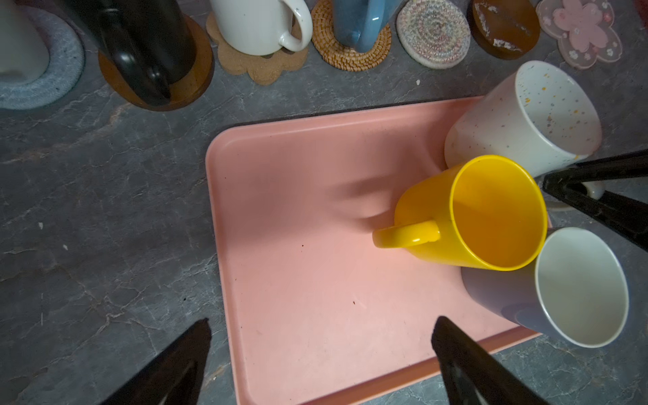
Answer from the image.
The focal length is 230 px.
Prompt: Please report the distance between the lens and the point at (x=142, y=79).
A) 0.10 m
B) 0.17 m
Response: B

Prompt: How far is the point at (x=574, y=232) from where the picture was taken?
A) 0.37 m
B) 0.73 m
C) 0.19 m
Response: C

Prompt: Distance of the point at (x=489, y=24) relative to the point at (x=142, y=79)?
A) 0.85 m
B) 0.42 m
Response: B

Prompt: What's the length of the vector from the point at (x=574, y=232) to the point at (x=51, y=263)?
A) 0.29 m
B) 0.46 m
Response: B

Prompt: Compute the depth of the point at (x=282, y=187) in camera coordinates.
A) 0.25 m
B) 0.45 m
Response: A

